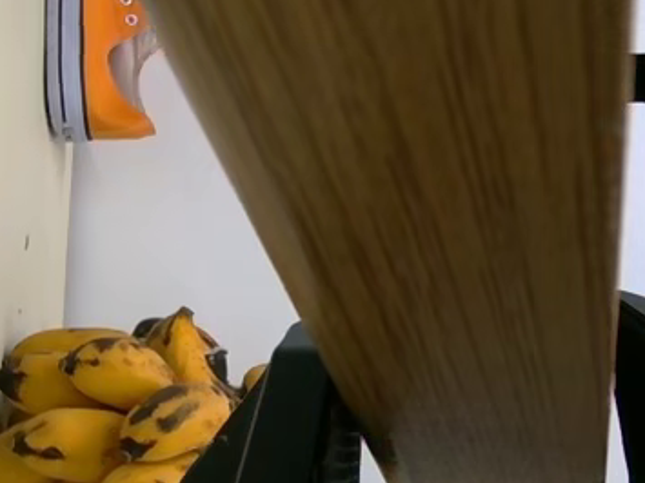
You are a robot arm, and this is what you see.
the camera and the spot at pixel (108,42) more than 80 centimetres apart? no
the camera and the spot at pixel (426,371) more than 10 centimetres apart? no
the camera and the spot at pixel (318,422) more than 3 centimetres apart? yes
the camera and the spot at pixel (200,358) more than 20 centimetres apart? yes
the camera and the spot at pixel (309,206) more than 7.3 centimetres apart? no
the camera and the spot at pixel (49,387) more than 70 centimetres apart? no
